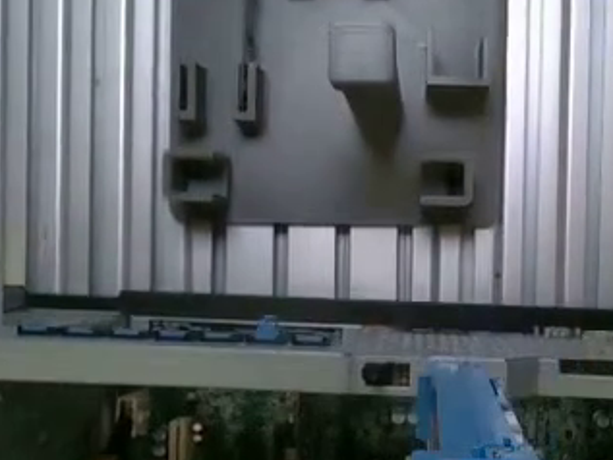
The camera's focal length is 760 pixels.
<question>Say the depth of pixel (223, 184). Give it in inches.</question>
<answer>about 19.0 inches</answer>
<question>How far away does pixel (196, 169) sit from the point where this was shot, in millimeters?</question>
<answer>about 474 millimeters</answer>
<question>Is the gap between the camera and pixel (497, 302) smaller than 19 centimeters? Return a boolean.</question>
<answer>false</answer>
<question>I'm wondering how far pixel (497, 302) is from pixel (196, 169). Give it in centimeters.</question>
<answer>about 20.2 centimeters</answer>
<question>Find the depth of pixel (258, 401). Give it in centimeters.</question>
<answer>about 46.9 centimeters</answer>
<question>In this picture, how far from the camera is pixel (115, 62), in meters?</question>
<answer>about 0.507 meters</answer>
